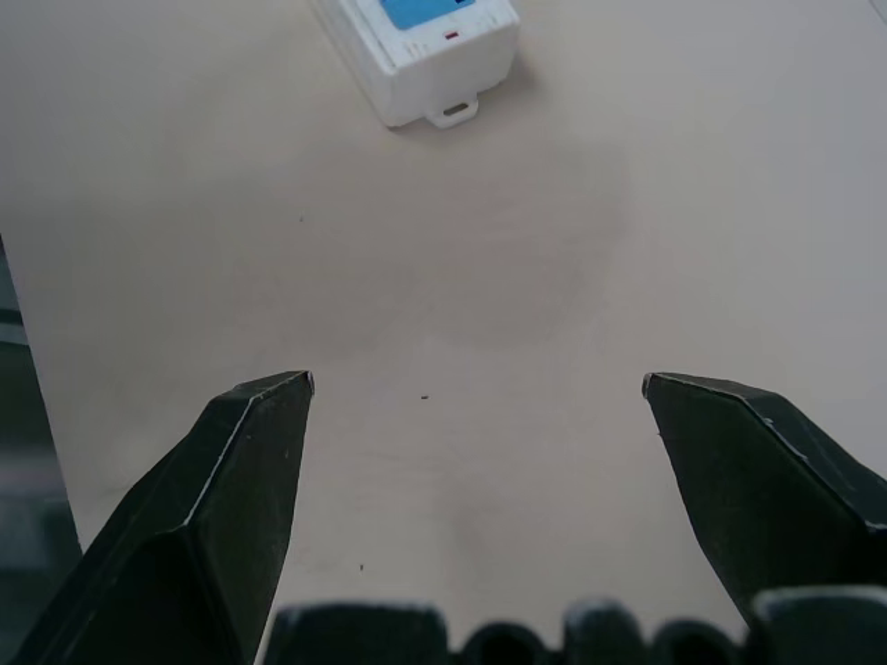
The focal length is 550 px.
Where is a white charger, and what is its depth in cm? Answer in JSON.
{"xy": [423, 56], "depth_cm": 18.9}
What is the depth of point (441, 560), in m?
0.173
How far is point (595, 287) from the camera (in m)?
0.212
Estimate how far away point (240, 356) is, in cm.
19.5
